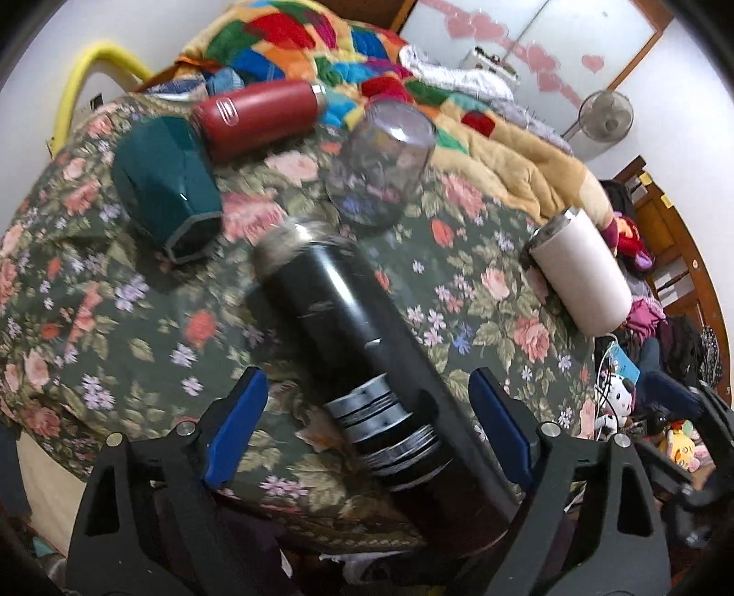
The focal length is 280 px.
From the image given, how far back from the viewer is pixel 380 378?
0.394ft

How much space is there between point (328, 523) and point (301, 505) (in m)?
0.027

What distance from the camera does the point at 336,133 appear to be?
0.266 m

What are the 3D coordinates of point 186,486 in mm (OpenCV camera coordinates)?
(-44, 47, 46)

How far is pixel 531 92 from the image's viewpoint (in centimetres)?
137.4

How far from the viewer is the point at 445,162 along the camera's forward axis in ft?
1.453

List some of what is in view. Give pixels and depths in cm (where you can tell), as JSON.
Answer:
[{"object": "colourful quilt", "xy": [321, 51]}, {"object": "teal cup", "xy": [165, 197], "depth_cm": 12.0}, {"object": "floral cloth", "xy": [138, 312], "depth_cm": 13.9}, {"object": "red bottle", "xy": [257, 115], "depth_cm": 18.1}, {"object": "clear glass", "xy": [381, 165]}, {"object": "black flask", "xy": [349, 321], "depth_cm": 12.5}]

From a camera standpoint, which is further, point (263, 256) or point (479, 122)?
point (479, 122)

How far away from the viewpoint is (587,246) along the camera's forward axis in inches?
8.65

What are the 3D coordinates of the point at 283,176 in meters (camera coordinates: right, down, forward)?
(-0.072, -0.102, 0.220)

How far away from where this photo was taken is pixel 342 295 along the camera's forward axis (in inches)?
5.00

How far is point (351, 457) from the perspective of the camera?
0.152m

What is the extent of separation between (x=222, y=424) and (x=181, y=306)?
115 millimetres

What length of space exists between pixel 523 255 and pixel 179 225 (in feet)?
1.059

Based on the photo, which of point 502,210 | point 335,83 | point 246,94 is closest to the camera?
point 246,94

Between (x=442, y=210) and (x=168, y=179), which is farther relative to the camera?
(x=442, y=210)

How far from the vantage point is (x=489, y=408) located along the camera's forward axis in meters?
0.089

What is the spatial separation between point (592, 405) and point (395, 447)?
0.990 ft
